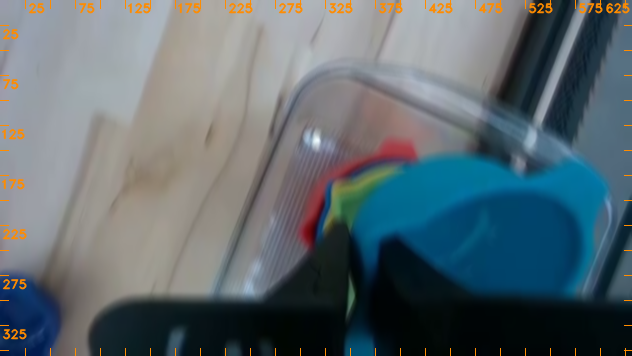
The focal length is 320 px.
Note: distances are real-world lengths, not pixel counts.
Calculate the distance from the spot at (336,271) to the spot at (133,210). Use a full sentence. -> The real-world distance between the spot at (336,271) and the spot at (133,210) is approximately 17.2cm.
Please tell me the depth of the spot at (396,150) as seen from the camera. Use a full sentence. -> Relative to the camera, the spot at (396,150) sits at a depth of 16.8cm.
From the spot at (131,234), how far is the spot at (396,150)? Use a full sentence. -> As the crow flies, the spot at (131,234) to the spot at (396,150) is 16.6cm.
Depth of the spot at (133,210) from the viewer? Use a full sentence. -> Along the camera's viewing axis, the spot at (133,210) is 19.6cm out.
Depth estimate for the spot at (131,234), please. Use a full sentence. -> The camera sees the spot at (131,234) at a depth of 19.7cm.
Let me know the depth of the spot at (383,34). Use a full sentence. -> From where the picture was taken, the spot at (383,34) is about 21.9cm away.
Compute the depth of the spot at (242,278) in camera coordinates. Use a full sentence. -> The depth of the spot at (242,278) is 21.2cm.
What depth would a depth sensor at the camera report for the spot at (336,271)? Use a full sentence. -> Measured from the camera, the spot at (336,271) is 7.0cm away.
